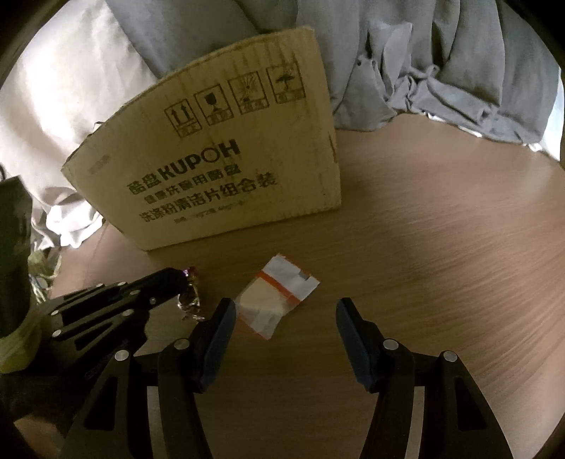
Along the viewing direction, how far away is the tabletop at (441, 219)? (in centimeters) 15.8cm
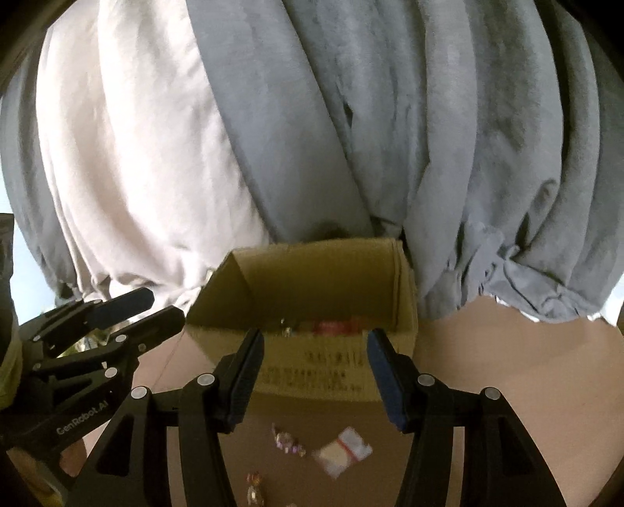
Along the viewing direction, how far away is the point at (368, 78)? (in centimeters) 17.9cm
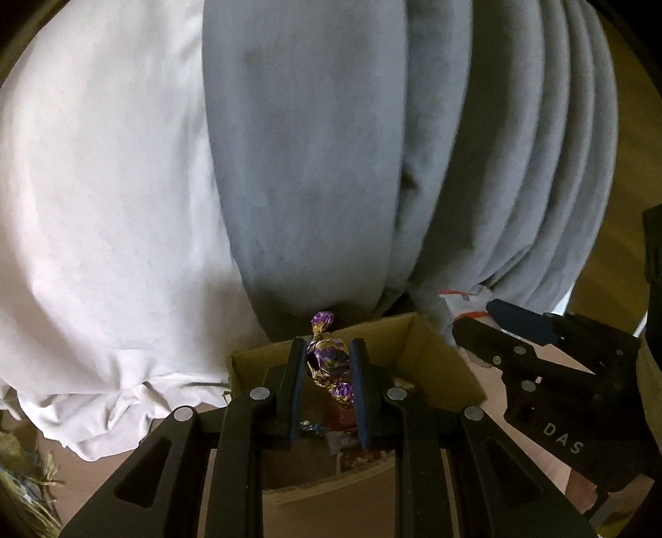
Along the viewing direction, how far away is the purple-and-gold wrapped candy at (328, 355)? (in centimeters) 11.9cm
